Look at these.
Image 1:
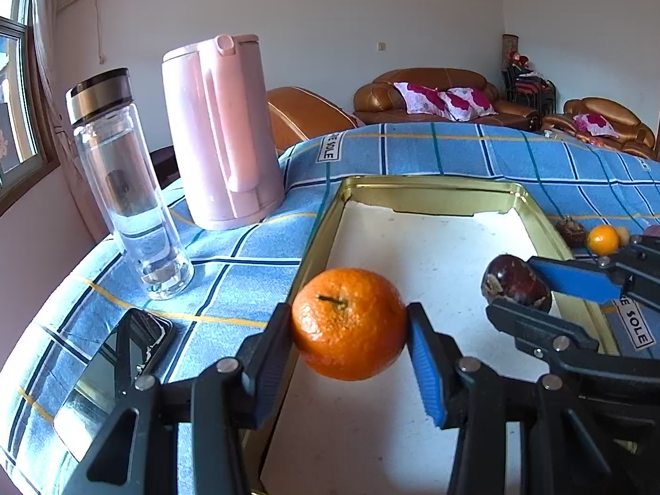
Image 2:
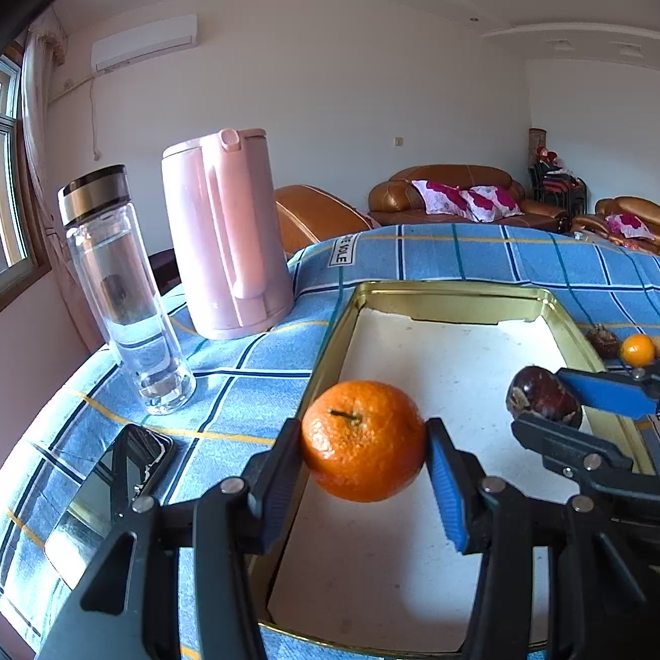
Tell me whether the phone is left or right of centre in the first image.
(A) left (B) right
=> A
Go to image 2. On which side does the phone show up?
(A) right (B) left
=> B
